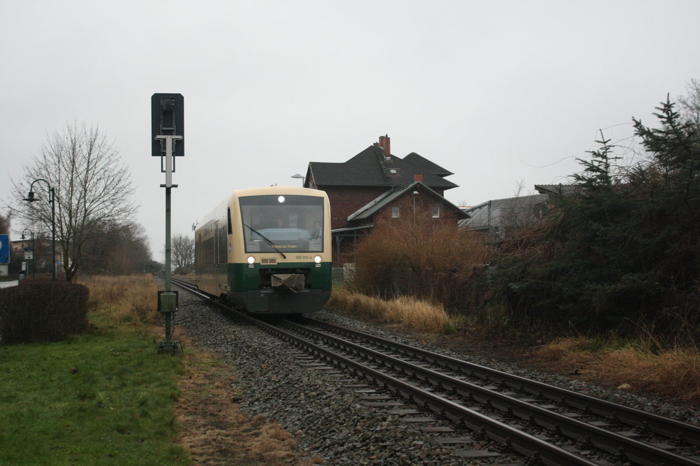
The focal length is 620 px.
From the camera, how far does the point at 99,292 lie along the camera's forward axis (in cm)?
2377

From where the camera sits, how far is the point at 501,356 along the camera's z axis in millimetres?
10398

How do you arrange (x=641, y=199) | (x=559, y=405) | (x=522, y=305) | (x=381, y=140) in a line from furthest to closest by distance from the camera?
(x=381, y=140)
(x=522, y=305)
(x=641, y=199)
(x=559, y=405)

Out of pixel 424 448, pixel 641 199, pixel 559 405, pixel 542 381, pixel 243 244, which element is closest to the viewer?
pixel 424 448

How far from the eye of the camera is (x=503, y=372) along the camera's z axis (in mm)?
8219

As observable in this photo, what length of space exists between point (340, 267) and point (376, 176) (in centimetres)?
3612

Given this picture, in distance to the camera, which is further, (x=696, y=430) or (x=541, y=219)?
(x=541, y=219)

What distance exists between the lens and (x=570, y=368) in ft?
29.2

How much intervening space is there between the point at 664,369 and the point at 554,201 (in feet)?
15.1

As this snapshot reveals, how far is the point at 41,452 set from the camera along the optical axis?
17.0 feet

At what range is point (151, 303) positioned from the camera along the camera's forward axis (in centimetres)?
1927

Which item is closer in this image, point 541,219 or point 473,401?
point 473,401

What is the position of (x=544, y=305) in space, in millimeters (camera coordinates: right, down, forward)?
(3527, 1317, 11250)

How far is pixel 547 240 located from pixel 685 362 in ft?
15.6

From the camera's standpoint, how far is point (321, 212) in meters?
15.4

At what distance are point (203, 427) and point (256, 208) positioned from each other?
29.0ft

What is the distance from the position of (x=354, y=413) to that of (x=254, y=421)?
45.5 inches

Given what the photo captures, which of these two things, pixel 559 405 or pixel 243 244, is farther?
pixel 243 244

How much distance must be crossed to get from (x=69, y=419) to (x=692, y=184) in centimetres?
846

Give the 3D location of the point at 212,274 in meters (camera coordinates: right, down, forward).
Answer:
(-4.30, 1.30, 19.41)

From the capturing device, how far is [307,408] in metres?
6.90

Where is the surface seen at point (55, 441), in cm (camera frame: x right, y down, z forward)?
(-265, 188, 559)

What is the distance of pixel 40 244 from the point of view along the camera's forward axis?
4584cm
